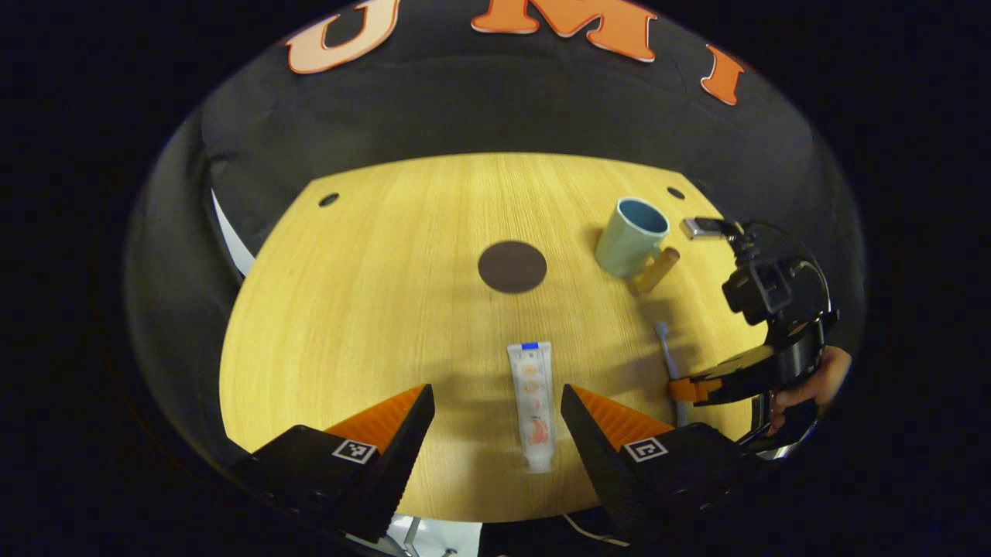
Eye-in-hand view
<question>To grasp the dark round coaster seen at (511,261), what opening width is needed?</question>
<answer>About 95 mm.</answer>
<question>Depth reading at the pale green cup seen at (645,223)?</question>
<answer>About 297 mm.</answer>
